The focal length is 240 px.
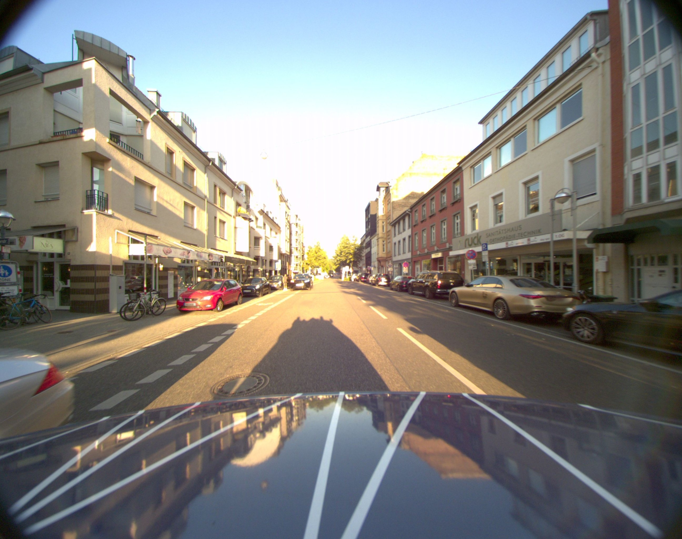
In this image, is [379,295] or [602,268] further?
[379,295]

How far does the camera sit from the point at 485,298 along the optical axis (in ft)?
28.8

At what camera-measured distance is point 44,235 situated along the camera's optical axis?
1067cm

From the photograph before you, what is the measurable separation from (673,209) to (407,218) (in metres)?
26.1

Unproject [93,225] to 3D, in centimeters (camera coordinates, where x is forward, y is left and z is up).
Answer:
(984, 1024, 192)

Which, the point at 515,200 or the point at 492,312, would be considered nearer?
the point at 492,312

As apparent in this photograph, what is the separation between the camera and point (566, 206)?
10395mm

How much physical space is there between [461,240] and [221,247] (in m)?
19.5

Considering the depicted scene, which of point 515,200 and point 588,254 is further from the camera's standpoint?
point 515,200

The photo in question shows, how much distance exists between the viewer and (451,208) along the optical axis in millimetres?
20189

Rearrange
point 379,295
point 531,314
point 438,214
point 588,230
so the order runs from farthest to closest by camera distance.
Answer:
point 438,214
point 379,295
point 588,230
point 531,314

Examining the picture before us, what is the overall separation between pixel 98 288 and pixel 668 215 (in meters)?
20.0

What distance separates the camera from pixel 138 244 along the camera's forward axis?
10.6 meters

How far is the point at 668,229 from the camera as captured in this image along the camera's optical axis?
247 inches

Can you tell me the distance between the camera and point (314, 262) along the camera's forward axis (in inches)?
2058

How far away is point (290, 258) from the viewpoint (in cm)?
5833

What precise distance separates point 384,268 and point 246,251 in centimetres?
2622

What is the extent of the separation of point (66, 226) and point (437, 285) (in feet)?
58.3

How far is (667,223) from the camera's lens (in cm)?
719

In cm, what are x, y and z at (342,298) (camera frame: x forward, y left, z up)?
(1488, -4, -166)

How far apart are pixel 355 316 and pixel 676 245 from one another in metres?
9.88

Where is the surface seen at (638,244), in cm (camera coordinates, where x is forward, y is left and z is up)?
(799, -989, 94)

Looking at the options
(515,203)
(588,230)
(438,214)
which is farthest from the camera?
(438,214)
